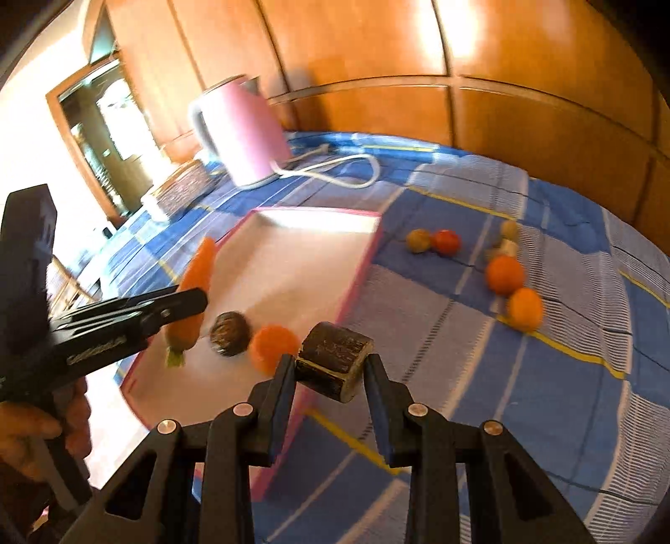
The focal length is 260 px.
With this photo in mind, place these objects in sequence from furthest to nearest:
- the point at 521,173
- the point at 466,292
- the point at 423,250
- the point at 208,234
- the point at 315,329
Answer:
the point at 208,234 → the point at 521,173 → the point at 423,250 → the point at 466,292 → the point at 315,329

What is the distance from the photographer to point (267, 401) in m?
0.083

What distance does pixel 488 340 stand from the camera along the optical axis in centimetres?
18.4

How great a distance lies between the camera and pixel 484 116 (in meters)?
0.295

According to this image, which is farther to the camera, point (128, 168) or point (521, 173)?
point (128, 168)

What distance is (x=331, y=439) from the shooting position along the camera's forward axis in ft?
0.535

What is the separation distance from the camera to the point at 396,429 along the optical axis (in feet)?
0.230

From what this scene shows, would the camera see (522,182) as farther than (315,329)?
Yes

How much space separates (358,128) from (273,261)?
1.231 feet

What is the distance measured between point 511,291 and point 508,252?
4.0 cm

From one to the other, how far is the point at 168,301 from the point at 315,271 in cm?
16.1

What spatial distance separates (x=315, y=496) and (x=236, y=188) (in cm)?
57.1

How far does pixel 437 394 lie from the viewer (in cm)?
16.7

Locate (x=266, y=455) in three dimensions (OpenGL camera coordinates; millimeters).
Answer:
(-18, -47, -62)

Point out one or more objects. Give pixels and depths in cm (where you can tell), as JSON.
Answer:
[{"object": "dark ridged ball", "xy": [229, 334], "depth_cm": 21.4}, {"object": "blue plaid cloth", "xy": [565, 260]}, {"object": "fuzzy orange ball", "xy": [272, 345], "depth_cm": 18.7}]

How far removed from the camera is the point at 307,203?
383 mm

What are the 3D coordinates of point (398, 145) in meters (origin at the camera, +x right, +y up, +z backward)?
(0.134, 0.286, -0.432)

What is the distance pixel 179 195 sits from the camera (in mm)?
512
